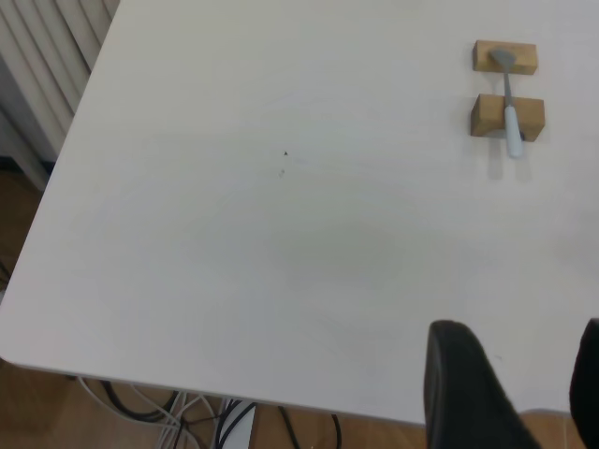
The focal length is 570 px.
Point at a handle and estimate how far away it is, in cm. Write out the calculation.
Position in the image: (512, 130)
Edge pixels: (511, 105), (516, 158)
Size in pixels = √((516 − 511)² + (158 − 105)²) = 53 px
Actual size ≈ 5.1 cm
Distance = focal length × actual size / size in pixels = 570 × 5.1 / 53 = 54.8 cm
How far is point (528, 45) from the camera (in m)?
0.595
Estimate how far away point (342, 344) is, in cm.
47.4
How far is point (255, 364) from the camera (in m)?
0.468
